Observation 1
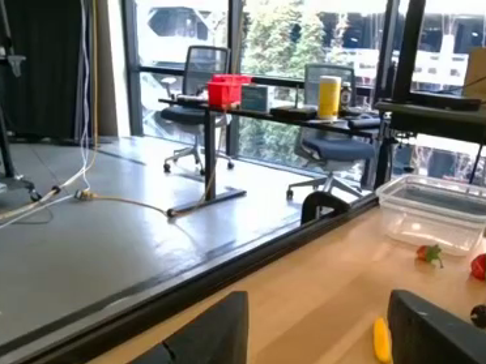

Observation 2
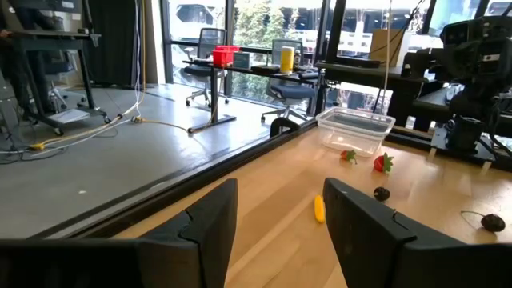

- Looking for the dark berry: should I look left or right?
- right
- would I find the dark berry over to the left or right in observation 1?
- right
